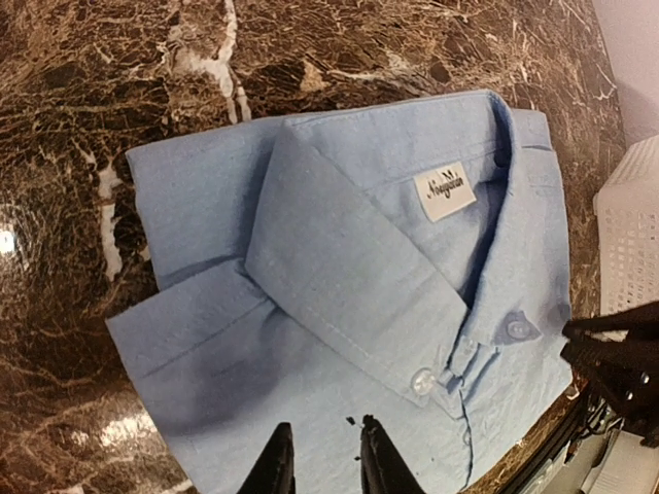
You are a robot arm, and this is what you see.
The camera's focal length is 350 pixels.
Input: Which object has the greater depth, the spot at pixel column 394, row 104 or the spot at pixel column 439, row 33?
Output: the spot at pixel column 439, row 33
Input: Tell me which of the spot at pixel column 120, row 189 and the spot at pixel column 536, row 353 is more distant from the lens.
Output: the spot at pixel column 536, row 353
Input: How far off is the spot at pixel column 322, row 265 from whoever took this picture?
Output: 11.9 cm
Input: Check which of the spot at pixel column 99, row 143 and the spot at pixel column 545, row 150 is farther from the camera.
Output: the spot at pixel column 545, row 150
Input: Let me check the distance from the spot at pixel column 120, row 189 to the spot at pixel column 394, row 104.
Output: 10.7 cm
